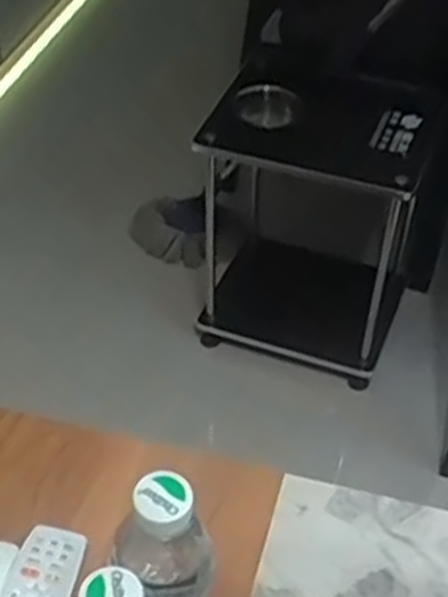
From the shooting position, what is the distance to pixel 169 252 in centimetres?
213.0

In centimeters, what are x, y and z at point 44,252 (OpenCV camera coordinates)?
(-47.5, -11.3, 221.9)

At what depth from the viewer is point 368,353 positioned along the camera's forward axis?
1.83 m

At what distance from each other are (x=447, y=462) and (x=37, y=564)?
1198mm

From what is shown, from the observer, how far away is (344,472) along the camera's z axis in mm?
1961

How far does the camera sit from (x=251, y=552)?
2.131 feet

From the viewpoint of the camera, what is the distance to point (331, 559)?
64.0cm

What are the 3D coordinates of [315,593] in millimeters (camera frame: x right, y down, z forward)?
(72, 232, 615)

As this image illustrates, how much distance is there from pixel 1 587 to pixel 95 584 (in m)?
0.25

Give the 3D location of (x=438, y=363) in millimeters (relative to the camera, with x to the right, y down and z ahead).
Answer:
(507, 157, 1924)

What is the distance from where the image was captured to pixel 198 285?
210.5cm

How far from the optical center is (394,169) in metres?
1.45

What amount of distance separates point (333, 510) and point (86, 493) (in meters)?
0.21

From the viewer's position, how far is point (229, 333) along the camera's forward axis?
182.1cm

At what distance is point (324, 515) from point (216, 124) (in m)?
0.99

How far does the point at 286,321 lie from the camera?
6.517ft

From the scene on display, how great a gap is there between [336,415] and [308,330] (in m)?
0.22

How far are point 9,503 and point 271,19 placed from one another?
1601 mm
